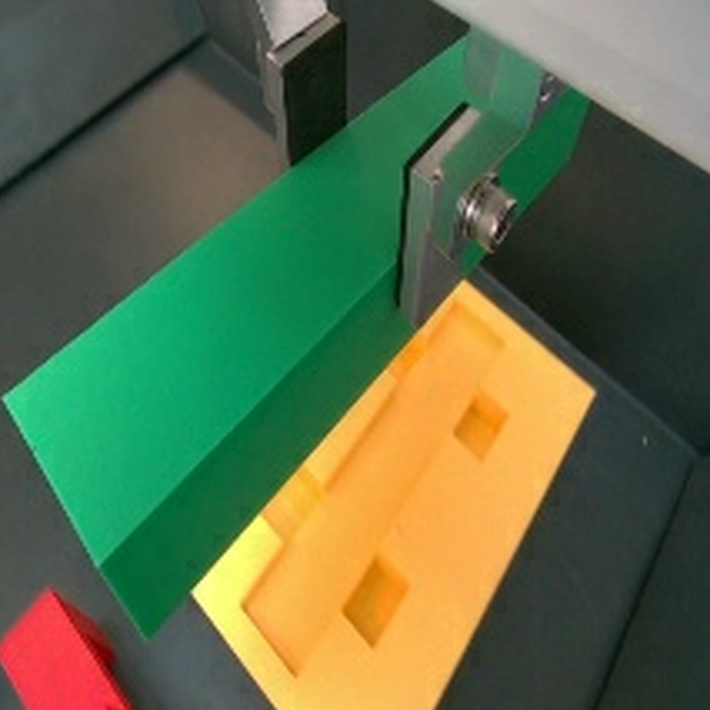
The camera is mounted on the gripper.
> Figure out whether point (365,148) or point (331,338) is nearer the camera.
point (331,338)
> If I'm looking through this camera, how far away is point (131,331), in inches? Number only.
4.8
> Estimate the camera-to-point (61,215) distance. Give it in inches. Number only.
17.1
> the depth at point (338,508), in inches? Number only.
12.0
